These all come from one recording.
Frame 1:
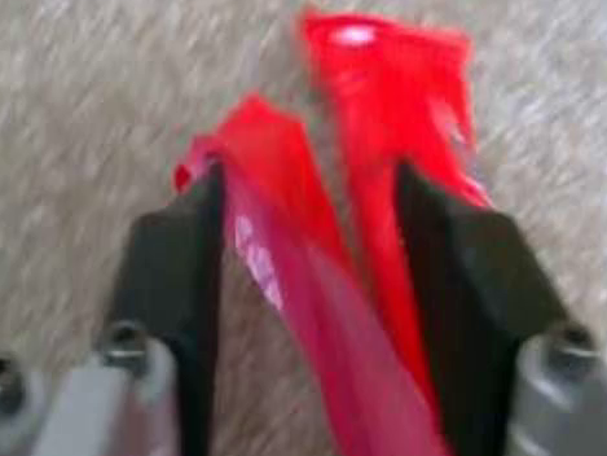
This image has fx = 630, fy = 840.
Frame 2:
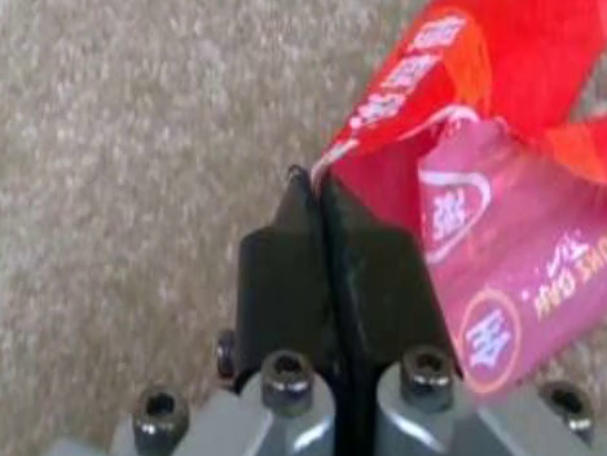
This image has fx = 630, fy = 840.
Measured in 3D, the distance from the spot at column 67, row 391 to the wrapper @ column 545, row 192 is 5.0 in.
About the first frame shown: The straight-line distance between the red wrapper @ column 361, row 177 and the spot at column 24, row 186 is 3.3 in.
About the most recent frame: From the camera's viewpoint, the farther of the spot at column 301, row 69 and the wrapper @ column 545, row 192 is the spot at column 301, row 69.
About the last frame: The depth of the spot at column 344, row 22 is 8.7 in.
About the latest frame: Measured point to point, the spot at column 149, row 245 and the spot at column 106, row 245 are 0.5 in apart.
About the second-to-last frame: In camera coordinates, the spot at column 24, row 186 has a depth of 5.9 in.
